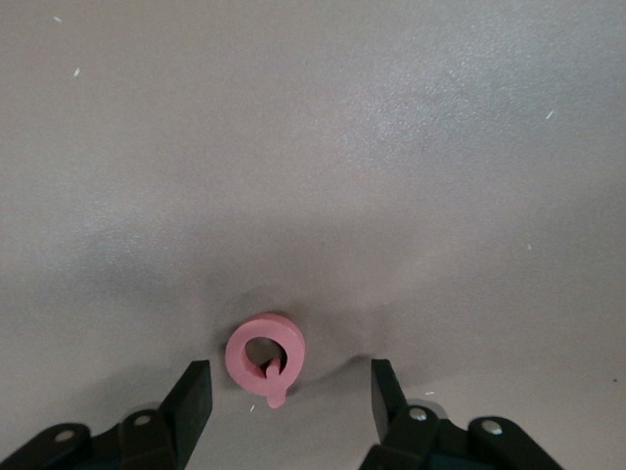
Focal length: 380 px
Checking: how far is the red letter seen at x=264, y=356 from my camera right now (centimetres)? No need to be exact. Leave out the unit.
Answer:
16
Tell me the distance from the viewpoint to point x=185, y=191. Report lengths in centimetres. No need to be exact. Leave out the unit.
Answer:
15
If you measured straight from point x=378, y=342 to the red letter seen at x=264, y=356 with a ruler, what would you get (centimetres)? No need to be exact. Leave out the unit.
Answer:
5
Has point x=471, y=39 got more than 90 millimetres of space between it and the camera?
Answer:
Yes.
